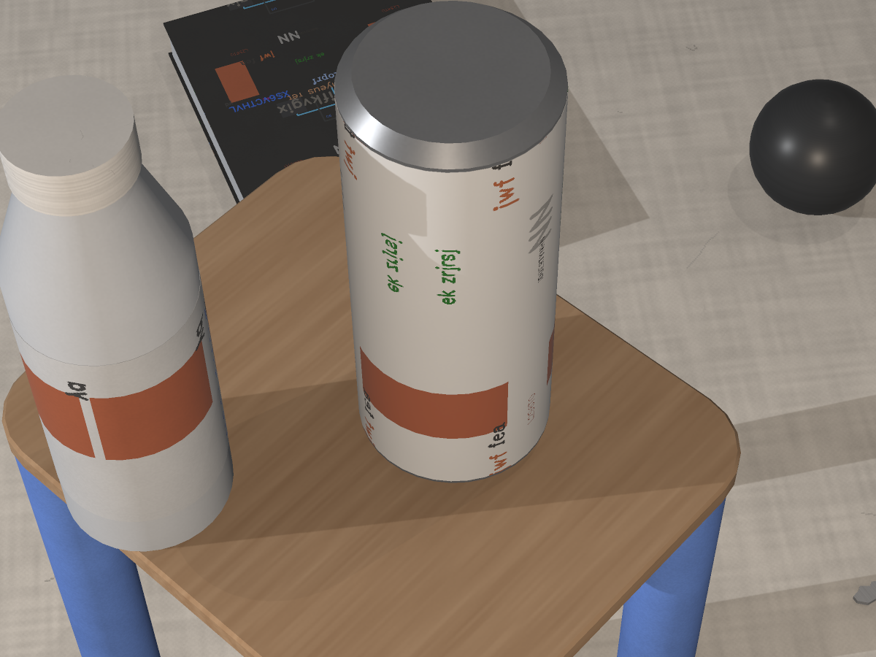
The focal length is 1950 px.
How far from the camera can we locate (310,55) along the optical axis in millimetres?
888

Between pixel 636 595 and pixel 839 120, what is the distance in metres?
0.292

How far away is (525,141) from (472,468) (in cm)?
12.1

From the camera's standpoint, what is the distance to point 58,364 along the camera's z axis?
0.455m

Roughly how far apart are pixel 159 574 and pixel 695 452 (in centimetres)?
14.9

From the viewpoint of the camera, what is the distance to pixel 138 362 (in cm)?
45.6

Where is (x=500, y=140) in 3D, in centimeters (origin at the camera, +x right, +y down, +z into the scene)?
(1.4, -4.1, 42.7)

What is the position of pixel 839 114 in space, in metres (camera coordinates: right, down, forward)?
(0.167, -0.089, 0.811)

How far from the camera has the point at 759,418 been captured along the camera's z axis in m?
0.788

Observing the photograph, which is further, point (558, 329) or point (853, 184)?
point (853, 184)

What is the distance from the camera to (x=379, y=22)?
0.449 m

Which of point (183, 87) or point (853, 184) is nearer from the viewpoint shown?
point (853, 184)

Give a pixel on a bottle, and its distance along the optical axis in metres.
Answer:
[110, 319], 0.441 metres

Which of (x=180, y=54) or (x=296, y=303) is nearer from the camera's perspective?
(x=296, y=303)

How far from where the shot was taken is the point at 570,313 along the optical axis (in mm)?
566

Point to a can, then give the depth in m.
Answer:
(452, 233), 0.443 m

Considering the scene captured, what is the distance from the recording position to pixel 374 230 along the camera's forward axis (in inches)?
17.86

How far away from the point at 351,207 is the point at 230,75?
0.437 meters

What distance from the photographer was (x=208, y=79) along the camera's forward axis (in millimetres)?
879
